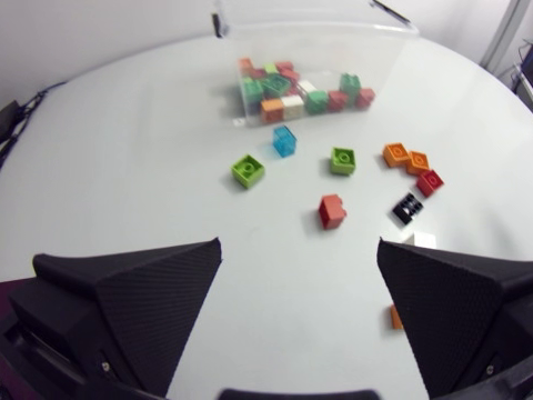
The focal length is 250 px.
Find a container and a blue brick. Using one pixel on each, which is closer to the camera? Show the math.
Container: at (317, 46), depth ~ 28.3 cm
Blue brick: at (284, 140), depth ~ 34.1 cm
Comparison: 28.3 < 34.1
Closer: container
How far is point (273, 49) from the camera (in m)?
0.270
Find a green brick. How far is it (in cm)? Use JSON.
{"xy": [248, 170], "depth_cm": 32.8}
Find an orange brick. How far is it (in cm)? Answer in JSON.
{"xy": [395, 156], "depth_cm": 36.4}
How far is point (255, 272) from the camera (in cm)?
26.8
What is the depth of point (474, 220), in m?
0.334
